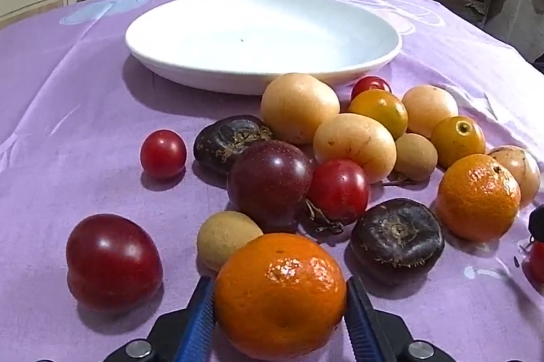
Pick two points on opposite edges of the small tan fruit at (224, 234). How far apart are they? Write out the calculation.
Real size ≈ 2.8 cm
Edges: (197, 259), (246, 215)
Size in pixels = √((246 − 197)² + (259 − 215)²) = 66 px
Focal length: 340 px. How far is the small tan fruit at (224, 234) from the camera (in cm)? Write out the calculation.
Depth = focal length × real size / size in pixels = 340 × 2.8 / 66 = 14.4 cm
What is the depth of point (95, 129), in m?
0.22
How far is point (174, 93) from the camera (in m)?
0.25
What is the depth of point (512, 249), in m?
0.16
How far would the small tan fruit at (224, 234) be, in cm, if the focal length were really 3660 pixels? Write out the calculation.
Depth = focal length × real size / size in pixels = 3660 × 2.8 / 66 = 155.3 cm
